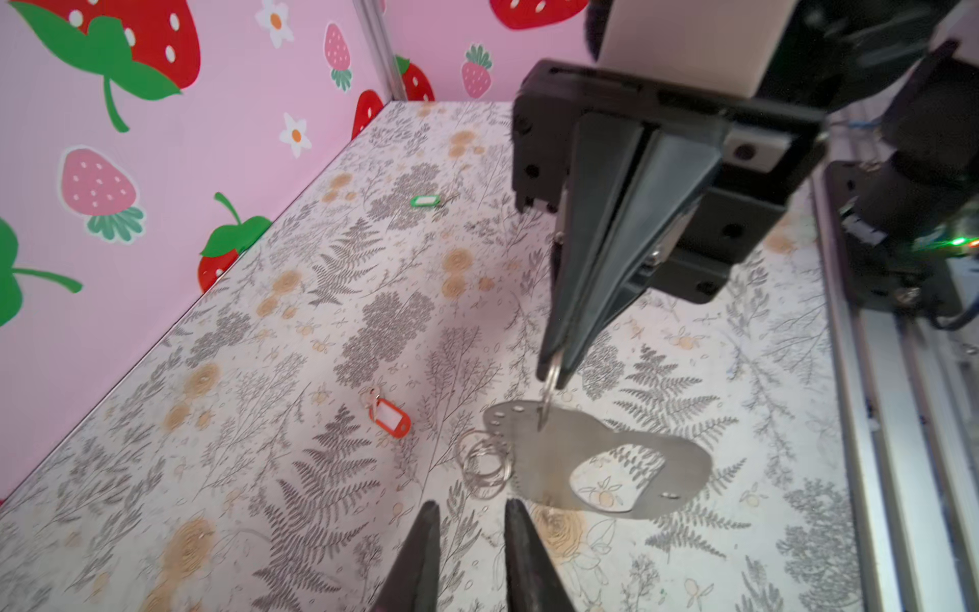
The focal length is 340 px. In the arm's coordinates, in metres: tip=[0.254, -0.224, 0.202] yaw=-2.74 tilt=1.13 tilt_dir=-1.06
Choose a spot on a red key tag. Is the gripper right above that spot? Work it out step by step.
Red key tag: at (389, 418)
Where the gripper would land: (533, 569)
Gap right in the picture ≈ -0.124 m
Gap up in the picture ≈ 0.115 m
Picture right, in the arm's axes = (cos(yaw), sin(yaw)) = (cos(-2.74), sin(-2.74)) = (-0.920, -0.391)
Picture up, in the arm's axes = (-sin(yaw), cos(yaw)) = (0.391, -0.920)
Move = gap right * picture right + gap up * picture up = -0.124 * (-0.920, -0.391) + 0.115 * (0.391, -0.920) = (0.159, -0.057) m
Goal = tip + move = (0.254, -0.224) + (0.159, -0.057) = (0.413, -0.281) m
Length of the move = sqrt(0.159^2 + (-0.057)^2) = 0.169 m
Lined up (within 0.02 m)? 0.169 >= 0.02, so no
